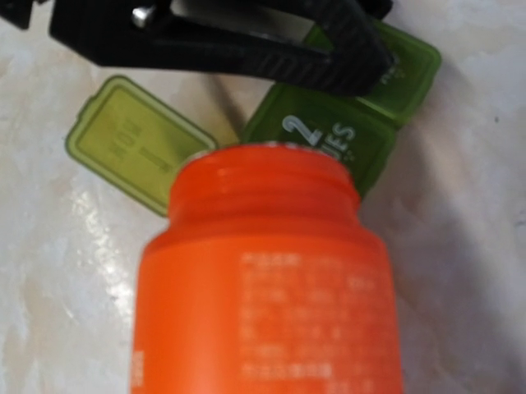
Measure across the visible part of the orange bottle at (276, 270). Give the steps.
Actual size ≈ 4.4 cm
Endpoints: (140, 270), (389, 270)
Size in pixels = 389 - 140 = 249 px
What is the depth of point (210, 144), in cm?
12.6
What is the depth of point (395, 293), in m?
0.129
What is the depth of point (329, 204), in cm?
7.3
